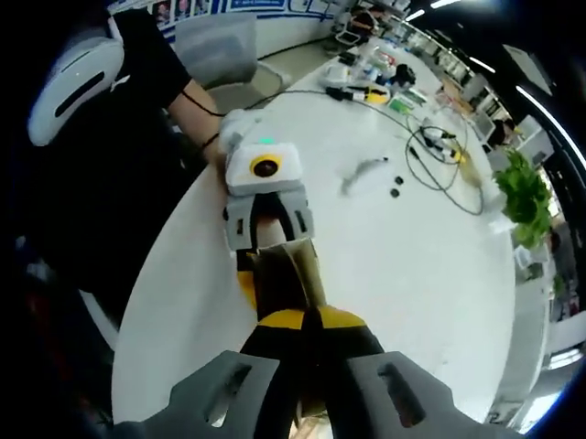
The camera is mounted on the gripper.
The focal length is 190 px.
<question>What depth would a depth sensor at the camera report for the table seen at (412, 274)? Tell me briefly.</question>
<answer>Maybe 12.8 inches.</answer>
<question>What's nearer the camera in this picture, the surface at (405, 72) or the surface at (242, 194)? Tell me briefly.</question>
<answer>Closer: the surface at (242, 194)</answer>
<question>Report the depth value at the surface at (224, 90). Tell me briefly.</question>
<answer>Estimated at 37.1 inches.</answer>
<question>Estimate the distance between the camera and the surface at (343, 242). Tell me briefly.</question>
<answer>Looks like 12.3 inches.</answer>
<question>distance from the surface at (242, 194) to the surface at (311, 195)? Tell me briefly.</question>
<answer>Approximately 6.2 inches.</answer>
